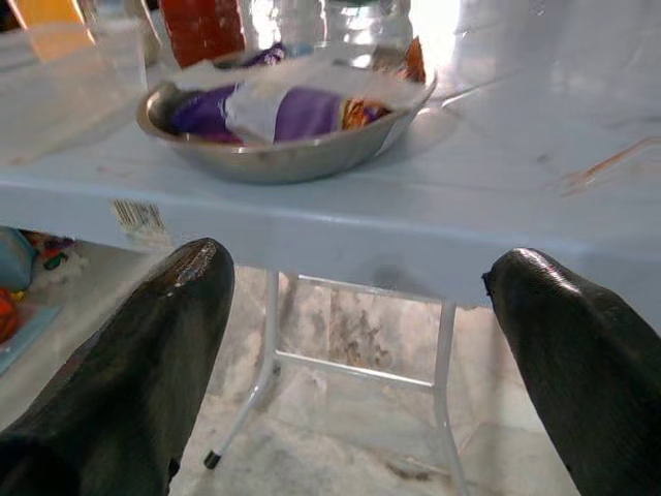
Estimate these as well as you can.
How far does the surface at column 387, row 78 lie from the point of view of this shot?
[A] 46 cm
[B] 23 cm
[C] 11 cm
B

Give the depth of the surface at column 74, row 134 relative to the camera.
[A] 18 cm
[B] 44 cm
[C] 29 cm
C

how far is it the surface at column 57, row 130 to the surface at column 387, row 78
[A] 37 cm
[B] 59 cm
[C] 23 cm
C

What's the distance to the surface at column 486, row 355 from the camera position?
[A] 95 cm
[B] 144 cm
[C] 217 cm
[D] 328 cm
A

